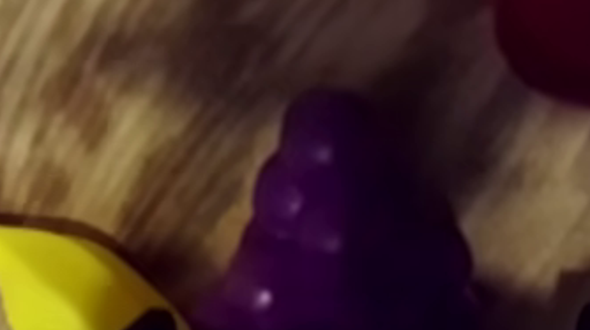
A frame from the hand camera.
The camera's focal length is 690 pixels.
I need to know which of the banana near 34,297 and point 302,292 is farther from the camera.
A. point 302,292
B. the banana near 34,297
B
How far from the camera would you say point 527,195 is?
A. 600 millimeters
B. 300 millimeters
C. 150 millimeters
C
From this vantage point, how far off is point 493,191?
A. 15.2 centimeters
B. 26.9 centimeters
A
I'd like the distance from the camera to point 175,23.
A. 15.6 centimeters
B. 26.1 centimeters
A
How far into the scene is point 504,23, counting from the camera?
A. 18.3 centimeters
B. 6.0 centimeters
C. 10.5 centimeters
C
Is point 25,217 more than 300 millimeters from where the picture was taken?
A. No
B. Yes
A
